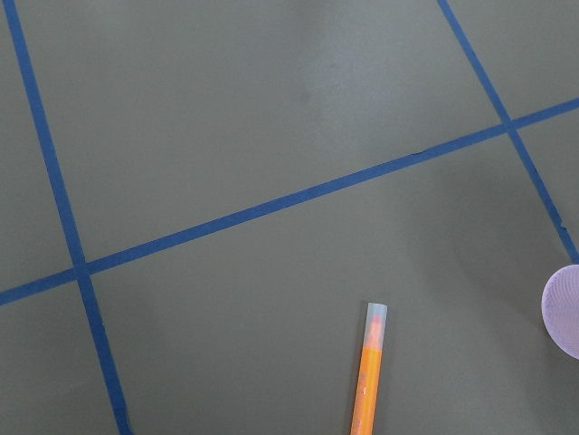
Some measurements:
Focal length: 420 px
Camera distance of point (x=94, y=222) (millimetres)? Point (x=94, y=222) lies at roughly 344 mm from the camera.
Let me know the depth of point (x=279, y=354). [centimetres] Point (x=279, y=354) has a depth from the camera of 33.5 cm.
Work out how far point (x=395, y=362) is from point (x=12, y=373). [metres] Measured point to point, point (x=395, y=362) and point (x=12, y=373) are 0.296 m apart.
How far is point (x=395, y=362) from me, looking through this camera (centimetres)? Looking through the camera, point (x=395, y=362) is about 34.3 cm away.
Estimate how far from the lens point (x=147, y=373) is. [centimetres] Relative to the camera, point (x=147, y=373) sits at a depth of 32.2 cm.
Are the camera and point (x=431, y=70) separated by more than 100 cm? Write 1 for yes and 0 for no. 0
